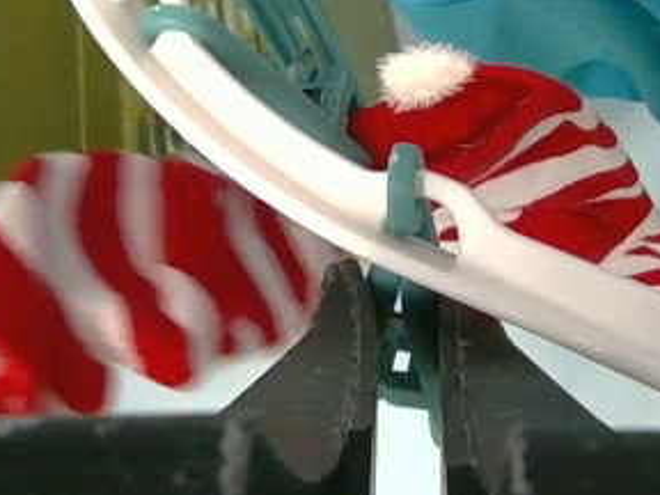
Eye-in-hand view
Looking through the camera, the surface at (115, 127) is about 0.70 meters away.
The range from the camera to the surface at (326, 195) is 0.14 meters.
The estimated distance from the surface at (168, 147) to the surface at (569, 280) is 0.58 meters.
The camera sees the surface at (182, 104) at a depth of 0.15 meters.
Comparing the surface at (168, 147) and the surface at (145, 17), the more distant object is the surface at (168, 147).
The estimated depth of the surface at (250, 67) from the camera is 0.16 meters.
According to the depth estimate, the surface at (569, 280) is 0.13 meters from the camera.
